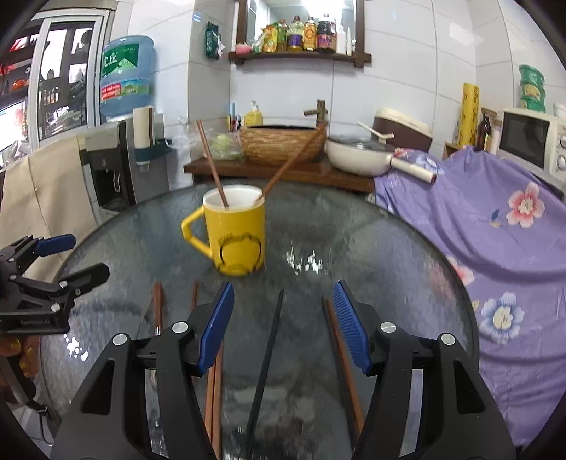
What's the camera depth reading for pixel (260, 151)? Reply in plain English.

32.3 inches from the camera.

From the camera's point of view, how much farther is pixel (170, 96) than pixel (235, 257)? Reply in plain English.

19.1 inches more distance.

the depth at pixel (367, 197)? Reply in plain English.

The camera is 29.6 inches from pixel (367, 197).

